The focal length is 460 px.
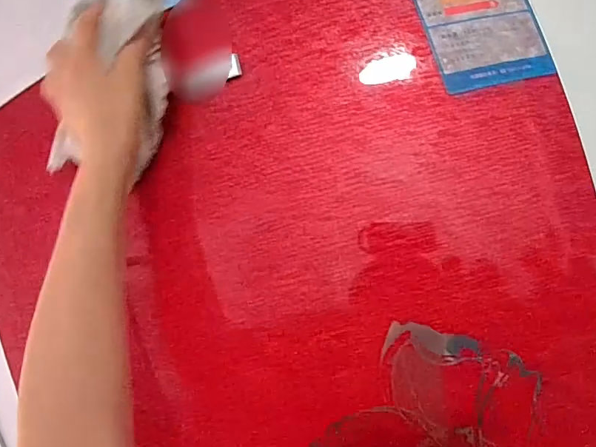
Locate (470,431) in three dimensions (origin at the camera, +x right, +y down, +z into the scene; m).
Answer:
(0.135, 0.166, 0.320)

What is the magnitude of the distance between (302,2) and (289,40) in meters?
0.04

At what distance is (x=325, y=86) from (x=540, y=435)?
0.34m

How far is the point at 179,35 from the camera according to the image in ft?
1.26

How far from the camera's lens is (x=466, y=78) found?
330 mm

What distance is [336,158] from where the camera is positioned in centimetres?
34.9

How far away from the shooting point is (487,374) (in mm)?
319

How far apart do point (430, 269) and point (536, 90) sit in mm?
172

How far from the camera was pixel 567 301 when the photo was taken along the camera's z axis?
1.011ft

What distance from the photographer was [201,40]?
1.241 feet

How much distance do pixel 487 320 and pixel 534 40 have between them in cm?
23.5

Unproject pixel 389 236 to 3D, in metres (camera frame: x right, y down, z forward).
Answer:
(0.069, 0.009, 0.339)

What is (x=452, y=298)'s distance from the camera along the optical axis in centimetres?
32.7

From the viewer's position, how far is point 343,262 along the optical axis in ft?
1.13

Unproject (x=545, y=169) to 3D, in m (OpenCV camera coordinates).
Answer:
(0.190, -0.046, 0.317)

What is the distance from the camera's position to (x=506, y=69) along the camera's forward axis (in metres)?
0.32

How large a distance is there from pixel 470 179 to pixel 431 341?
0.422 feet
